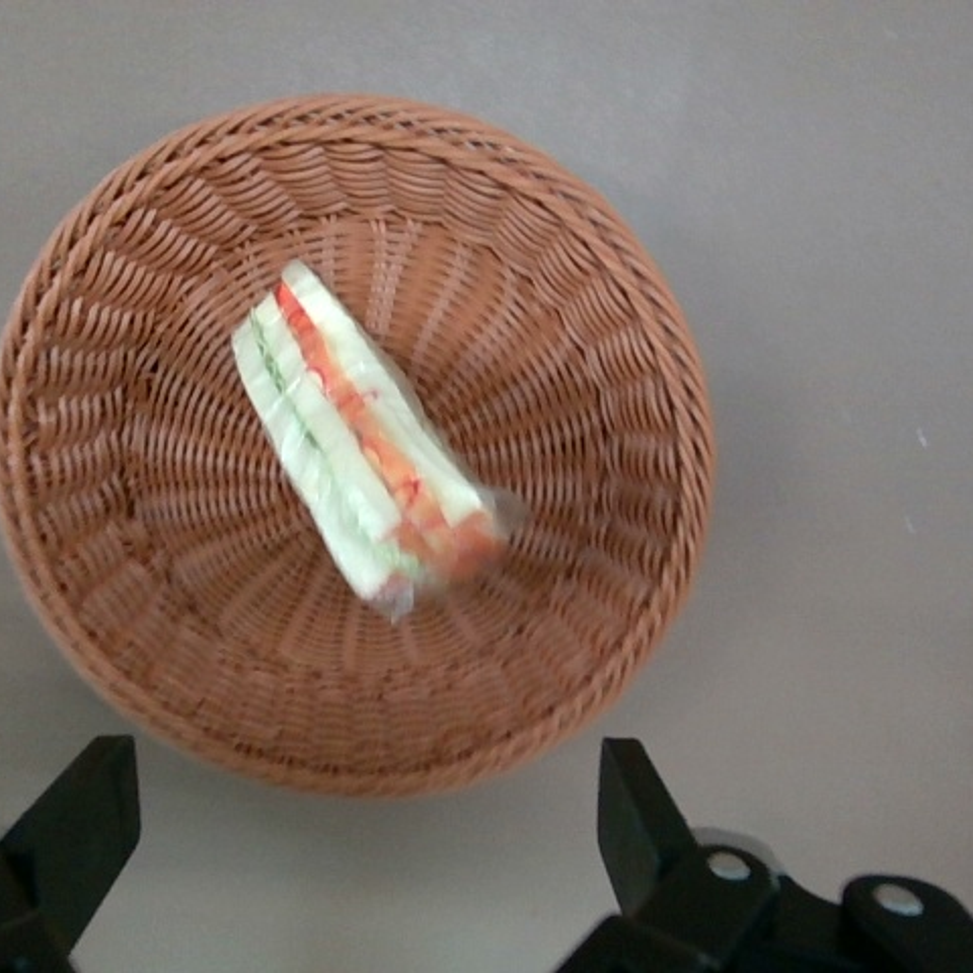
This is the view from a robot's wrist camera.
TCP to the basket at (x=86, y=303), side/vertical/depth components (cm)? left: 12.5 cm, then up: 10.3 cm, then forward: 16.8 cm
